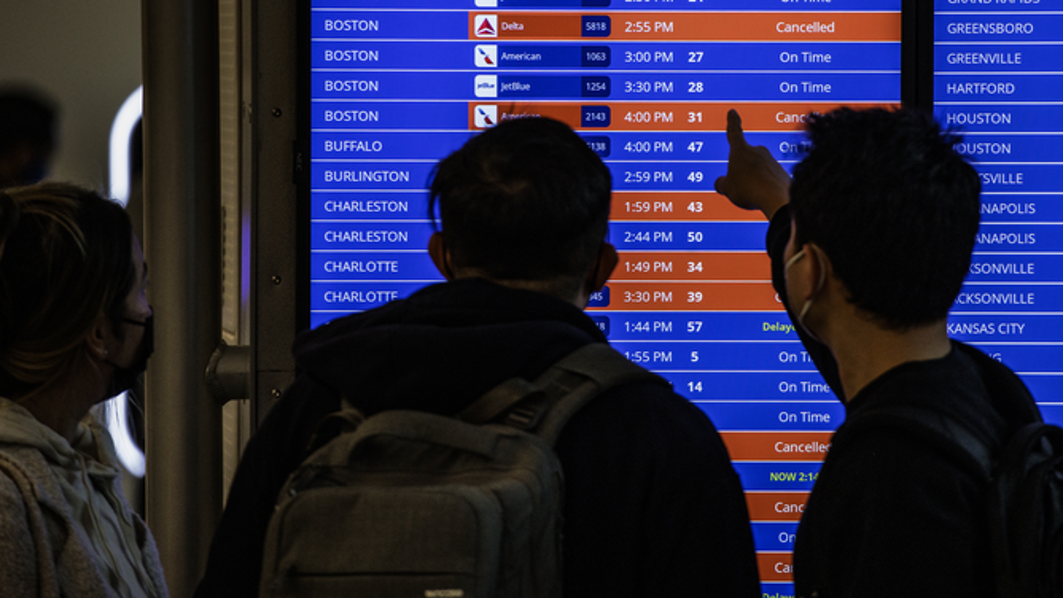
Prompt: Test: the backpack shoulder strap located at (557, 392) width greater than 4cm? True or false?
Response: true

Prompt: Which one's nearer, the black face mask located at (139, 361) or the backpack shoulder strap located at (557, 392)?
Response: the backpack shoulder strap

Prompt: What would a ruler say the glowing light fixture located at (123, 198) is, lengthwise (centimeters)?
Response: 92cm

